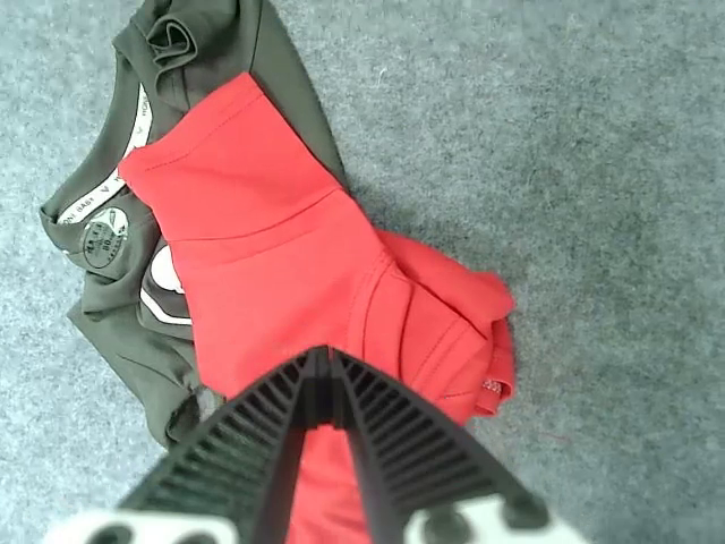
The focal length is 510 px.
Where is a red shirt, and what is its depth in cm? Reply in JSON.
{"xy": [286, 269], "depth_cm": 24.8}
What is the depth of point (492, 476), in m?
0.08
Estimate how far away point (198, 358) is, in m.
0.25
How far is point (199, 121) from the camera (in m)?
0.29
